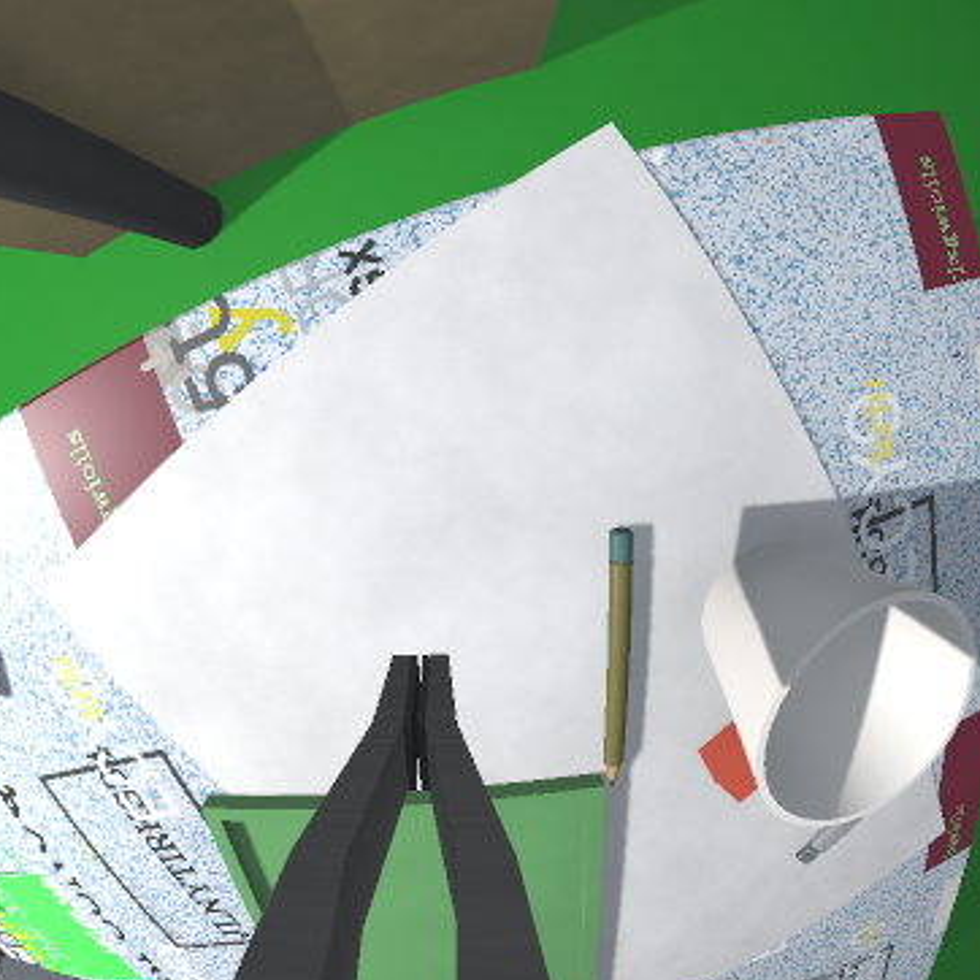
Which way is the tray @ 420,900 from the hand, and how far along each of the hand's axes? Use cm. 1.0 centimetres to the left, 19.0 centimetres down and 7.7 centimetres forward
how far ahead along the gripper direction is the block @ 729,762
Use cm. 6.4 centimetres
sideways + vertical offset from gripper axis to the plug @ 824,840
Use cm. 21.3 centimetres to the right and 16.7 centimetres down
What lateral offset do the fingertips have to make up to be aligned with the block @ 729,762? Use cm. 12.8 centimetres to the right
